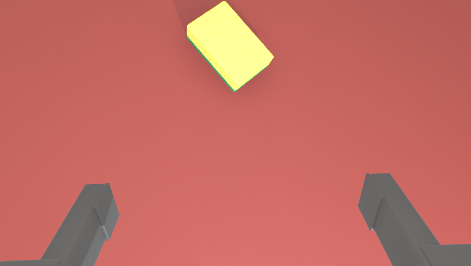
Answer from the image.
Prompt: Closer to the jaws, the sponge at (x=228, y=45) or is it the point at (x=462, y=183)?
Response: the sponge at (x=228, y=45)

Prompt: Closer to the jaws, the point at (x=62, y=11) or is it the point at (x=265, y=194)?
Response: the point at (x=265, y=194)

